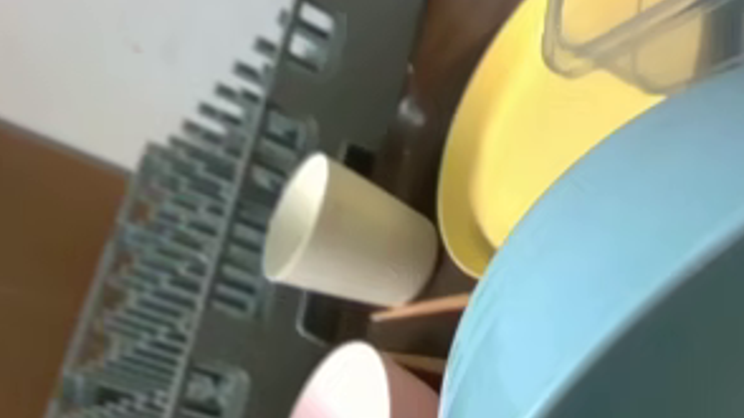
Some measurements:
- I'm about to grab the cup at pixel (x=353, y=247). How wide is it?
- 0.065 meters.
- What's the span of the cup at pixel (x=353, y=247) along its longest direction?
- 0.099 meters.
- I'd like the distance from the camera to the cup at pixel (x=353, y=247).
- 0.461 meters.
